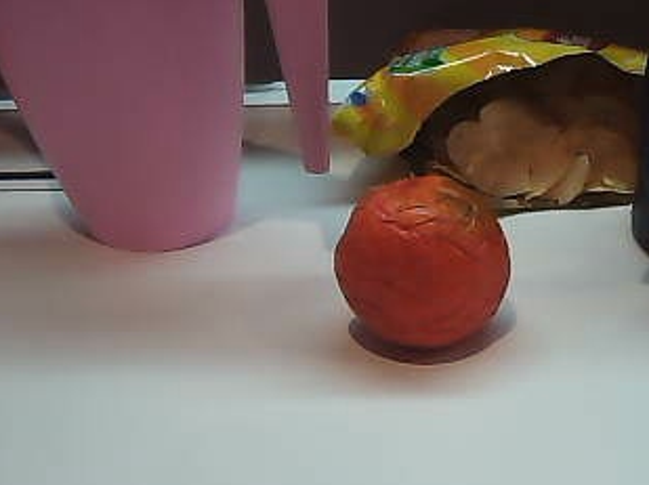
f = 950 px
Q1. Which object lies further away from the lens, the chip bag near 500,112 or the point at 477,252?
A1. The chip bag near 500,112, I'd say.

Q2. Which one's nearer, the point at 467,301 or the point at 624,248?
A2. It's the point at 467,301.

Q3. Is the gap between the camera and the point at 70,288 smaller than 100 centimetres?
A3. yep

